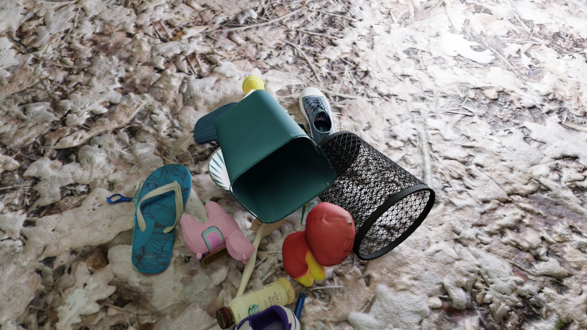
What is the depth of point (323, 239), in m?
0.831
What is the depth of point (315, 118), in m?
1.150
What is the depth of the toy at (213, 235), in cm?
90.1
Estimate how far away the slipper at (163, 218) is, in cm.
98.8
